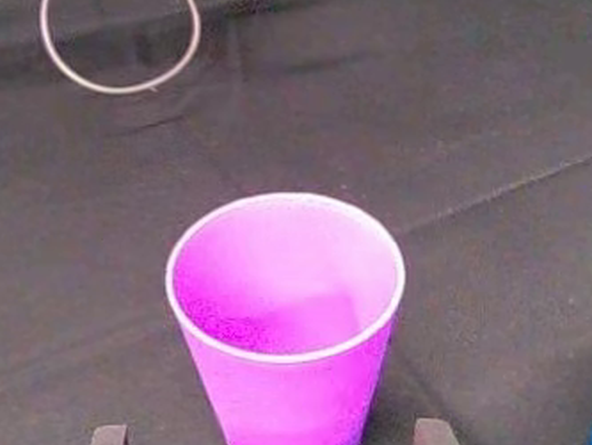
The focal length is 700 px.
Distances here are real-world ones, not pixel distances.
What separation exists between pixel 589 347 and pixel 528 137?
0.138 metres

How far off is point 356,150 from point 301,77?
0.085 m

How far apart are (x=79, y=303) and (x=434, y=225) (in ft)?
0.533

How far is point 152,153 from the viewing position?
14.84 inches

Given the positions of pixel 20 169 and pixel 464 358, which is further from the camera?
pixel 20 169

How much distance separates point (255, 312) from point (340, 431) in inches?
2.02

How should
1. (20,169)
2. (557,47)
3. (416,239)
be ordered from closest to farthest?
(416,239)
(20,169)
(557,47)

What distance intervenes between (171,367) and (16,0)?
0.402 m

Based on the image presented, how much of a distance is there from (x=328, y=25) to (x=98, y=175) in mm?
206

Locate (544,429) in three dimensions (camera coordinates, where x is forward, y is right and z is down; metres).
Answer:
(0.246, 0.084, 0.070)

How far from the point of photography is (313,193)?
347 millimetres

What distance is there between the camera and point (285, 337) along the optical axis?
9.74 inches

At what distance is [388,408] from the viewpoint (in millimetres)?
253

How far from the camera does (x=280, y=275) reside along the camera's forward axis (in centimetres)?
23.0

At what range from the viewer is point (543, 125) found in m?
0.384

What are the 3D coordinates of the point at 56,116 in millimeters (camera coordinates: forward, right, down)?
(410, -144, -64)

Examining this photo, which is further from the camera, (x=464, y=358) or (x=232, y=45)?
(x=232, y=45)

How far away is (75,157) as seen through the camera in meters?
0.377

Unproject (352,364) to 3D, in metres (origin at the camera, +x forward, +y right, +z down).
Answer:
(0.178, 0.014, 0.035)

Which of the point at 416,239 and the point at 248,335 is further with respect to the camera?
the point at 416,239

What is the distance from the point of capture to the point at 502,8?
0.492 m

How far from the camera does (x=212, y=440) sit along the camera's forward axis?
0.800ft

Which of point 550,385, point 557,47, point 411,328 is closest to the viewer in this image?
point 550,385
